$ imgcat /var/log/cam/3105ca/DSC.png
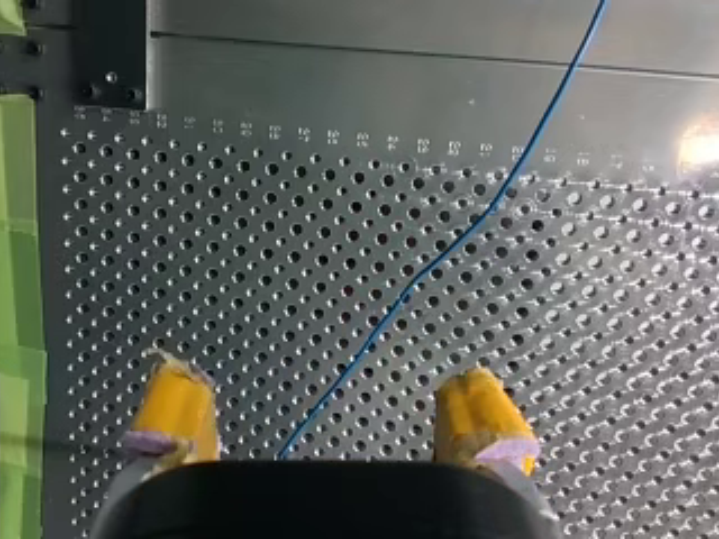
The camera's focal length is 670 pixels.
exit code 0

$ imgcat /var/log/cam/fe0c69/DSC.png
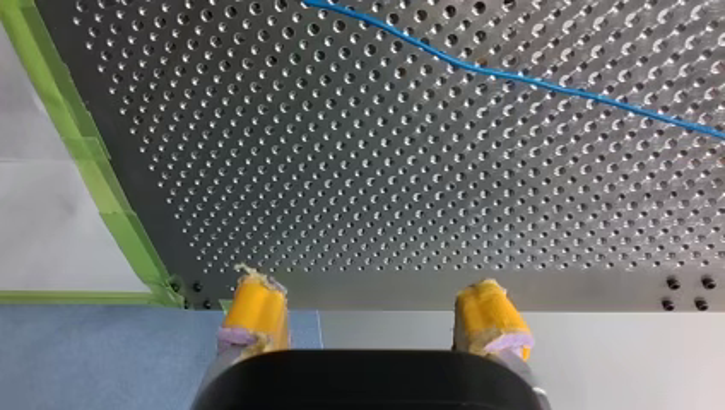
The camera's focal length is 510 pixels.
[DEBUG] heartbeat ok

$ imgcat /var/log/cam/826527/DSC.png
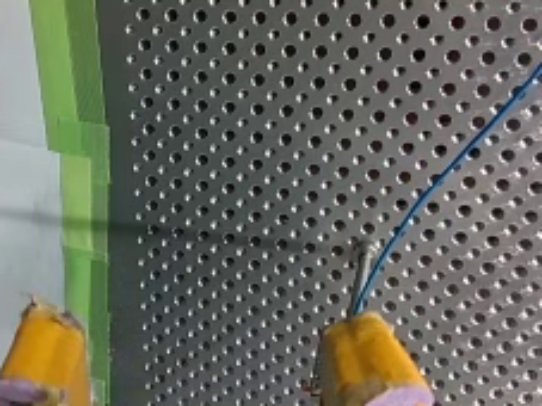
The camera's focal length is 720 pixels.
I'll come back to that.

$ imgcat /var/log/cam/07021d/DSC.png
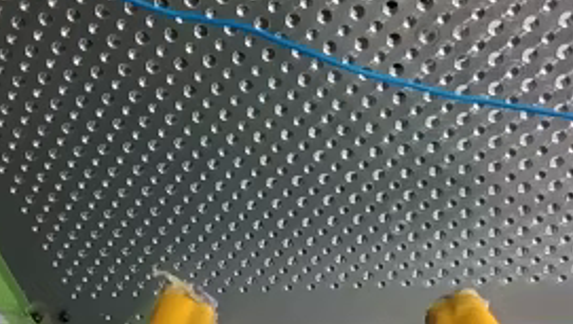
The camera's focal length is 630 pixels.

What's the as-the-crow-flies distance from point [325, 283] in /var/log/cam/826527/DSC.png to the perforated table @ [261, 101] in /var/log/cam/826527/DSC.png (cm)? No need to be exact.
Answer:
14
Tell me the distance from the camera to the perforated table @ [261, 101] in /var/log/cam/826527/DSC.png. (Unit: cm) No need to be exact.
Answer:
49
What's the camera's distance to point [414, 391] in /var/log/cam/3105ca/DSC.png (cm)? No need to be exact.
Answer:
49
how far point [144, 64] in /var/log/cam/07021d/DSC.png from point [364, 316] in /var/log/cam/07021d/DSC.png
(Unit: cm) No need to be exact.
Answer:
28
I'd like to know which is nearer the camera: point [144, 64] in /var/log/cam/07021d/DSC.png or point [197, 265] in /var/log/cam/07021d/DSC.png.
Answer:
point [144, 64] in /var/log/cam/07021d/DSC.png
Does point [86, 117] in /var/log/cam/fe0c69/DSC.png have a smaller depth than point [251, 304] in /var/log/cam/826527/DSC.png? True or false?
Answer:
True
